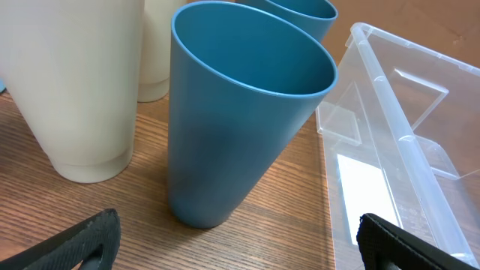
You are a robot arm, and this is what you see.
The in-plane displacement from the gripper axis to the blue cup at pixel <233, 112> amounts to 0.1 in left and 1.3 in up.
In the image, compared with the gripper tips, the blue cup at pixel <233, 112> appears higher.
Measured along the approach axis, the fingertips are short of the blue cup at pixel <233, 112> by 1.3 in.
